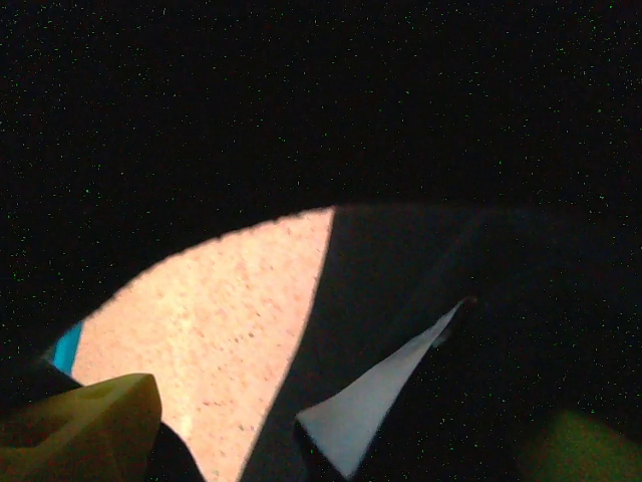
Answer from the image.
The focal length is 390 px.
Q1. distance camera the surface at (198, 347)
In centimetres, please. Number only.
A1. 23.6

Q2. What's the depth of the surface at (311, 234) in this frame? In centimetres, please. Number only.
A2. 18.6

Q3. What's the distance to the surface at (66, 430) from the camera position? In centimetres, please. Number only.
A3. 6.6

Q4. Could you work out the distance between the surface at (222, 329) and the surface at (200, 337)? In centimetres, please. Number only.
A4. 2.3

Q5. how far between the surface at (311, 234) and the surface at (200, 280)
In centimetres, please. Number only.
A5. 9.6

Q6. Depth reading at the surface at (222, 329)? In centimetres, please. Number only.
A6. 22.2

